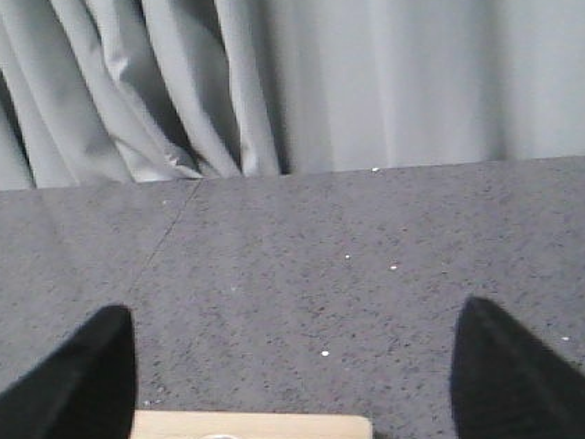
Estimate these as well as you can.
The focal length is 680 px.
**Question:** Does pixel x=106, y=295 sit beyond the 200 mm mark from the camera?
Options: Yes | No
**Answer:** Yes

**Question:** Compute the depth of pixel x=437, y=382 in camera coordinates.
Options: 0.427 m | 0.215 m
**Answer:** 0.427 m

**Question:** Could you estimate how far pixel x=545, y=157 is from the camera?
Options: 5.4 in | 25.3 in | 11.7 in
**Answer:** 25.3 in

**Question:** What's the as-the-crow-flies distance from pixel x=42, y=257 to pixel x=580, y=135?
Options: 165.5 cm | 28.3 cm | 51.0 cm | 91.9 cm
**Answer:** 51.0 cm

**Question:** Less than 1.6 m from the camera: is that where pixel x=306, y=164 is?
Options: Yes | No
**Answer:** Yes

